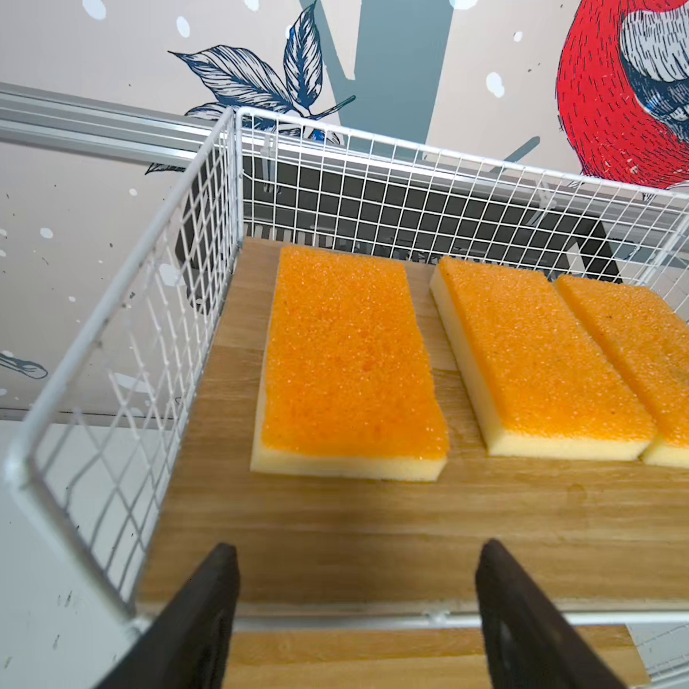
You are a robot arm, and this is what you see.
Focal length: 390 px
Query: Does the bottom board near 623,534 need to move down or up in the image so that it reaches the orange rectangular sponge near 352,417?
Result: Up.
Query: Consider the carried orange sponge near 554,405. Is the orange rectangular sponge near 352,417 to its right or its left in the image?
Result: Left.
Query: To end up at the orange rectangular sponge near 352,417, should the bottom board near 623,534 be nudged left or right?
Result: Left.
Query: which way does the bottom board near 623,534 move in the image to get to the carried orange sponge near 554,405, up or down?
Result: Up.
Query: Is the orange rectangular sponge near 352,417 narrow enough for gripper fingers that max out at 33 millimeters?
Result: No.
